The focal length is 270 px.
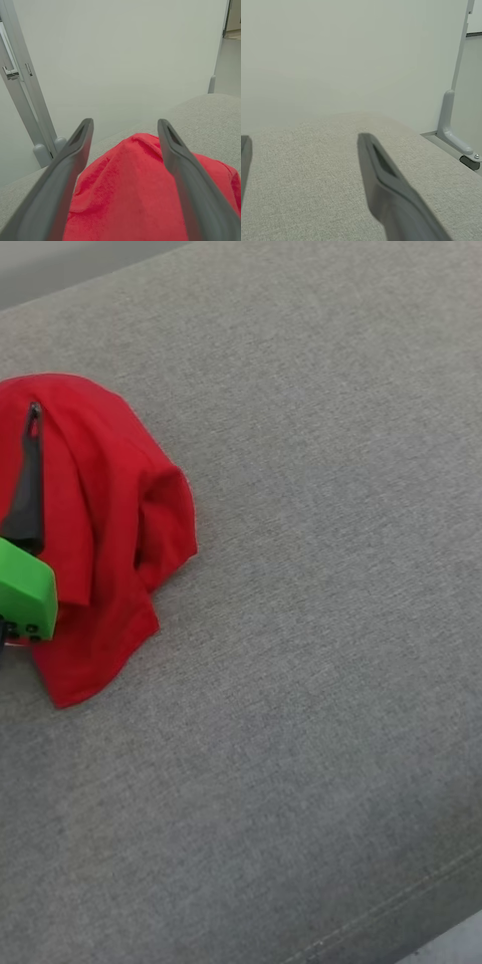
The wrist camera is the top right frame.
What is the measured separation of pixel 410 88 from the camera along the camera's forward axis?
37.62 inches

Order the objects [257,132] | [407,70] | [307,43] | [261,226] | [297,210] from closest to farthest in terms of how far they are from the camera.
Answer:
1. [261,226]
2. [297,210]
3. [257,132]
4. [307,43]
5. [407,70]

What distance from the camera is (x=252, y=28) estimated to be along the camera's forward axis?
2.121ft

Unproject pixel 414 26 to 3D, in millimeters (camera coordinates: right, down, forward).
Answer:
(155, -284, 866)

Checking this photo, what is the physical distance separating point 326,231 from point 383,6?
0.69m

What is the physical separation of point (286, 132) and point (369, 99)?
48.5cm

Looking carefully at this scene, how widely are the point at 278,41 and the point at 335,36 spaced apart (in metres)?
0.16

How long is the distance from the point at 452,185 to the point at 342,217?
6.13 inches

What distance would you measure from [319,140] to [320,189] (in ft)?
0.40

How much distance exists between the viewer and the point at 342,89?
2.760 feet

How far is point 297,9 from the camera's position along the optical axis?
68.5cm

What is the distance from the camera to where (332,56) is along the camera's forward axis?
30.84 inches

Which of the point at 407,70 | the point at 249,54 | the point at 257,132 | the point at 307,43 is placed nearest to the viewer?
the point at 257,132

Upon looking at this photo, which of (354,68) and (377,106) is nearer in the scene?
(354,68)

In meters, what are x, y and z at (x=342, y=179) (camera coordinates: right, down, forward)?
(-0.025, 0.077, 0.351)

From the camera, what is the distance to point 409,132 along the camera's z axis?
0.51 m

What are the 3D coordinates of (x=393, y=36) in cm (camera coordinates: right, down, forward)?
(9.4, -25.1, 84.8)

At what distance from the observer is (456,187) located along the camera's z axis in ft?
1.22

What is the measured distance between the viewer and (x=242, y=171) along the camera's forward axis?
3.46 inches

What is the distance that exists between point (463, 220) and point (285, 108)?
23.04 inches

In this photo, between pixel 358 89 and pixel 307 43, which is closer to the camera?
pixel 307 43

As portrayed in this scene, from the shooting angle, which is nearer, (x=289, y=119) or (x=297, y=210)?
(x=297, y=210)

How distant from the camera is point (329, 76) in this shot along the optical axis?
803 mm
